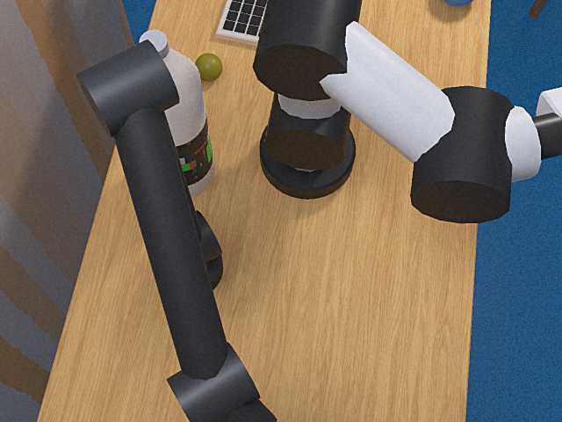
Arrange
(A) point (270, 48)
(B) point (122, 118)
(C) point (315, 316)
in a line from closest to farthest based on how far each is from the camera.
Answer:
(B) point (122, 118) < (A) point (270, 48) < (C) point (315, 316)

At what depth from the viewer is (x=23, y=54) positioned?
1.26m

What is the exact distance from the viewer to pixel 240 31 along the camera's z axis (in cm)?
117.3

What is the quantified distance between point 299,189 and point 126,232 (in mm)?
250

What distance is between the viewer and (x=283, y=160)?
1.00 m

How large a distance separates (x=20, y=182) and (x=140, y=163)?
2.438 feet

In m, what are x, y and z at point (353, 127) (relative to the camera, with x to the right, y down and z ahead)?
(0.108, -0.126, 1.125)

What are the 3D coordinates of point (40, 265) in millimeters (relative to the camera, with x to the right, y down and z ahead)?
(-475, 109, 1488)

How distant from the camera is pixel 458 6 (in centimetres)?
119.8

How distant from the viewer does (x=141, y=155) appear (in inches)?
26.15

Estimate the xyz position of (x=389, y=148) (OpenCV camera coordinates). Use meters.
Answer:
(0.160, -0.093, 1.112)

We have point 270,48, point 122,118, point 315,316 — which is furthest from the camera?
point 315,316

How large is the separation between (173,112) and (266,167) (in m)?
0.23

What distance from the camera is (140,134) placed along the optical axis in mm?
661

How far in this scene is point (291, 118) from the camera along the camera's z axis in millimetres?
931

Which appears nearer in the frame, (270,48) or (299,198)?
(270,48)

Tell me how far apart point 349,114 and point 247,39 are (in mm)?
279

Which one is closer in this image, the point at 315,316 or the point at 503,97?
the point at 503,97

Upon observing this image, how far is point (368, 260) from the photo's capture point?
104.1 centimetres

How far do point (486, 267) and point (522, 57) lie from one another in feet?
2.18

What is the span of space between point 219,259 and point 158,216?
33.5 cm

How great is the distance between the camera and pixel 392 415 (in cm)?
95.7

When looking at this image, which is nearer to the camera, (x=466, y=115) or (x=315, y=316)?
(x=466, y=115)
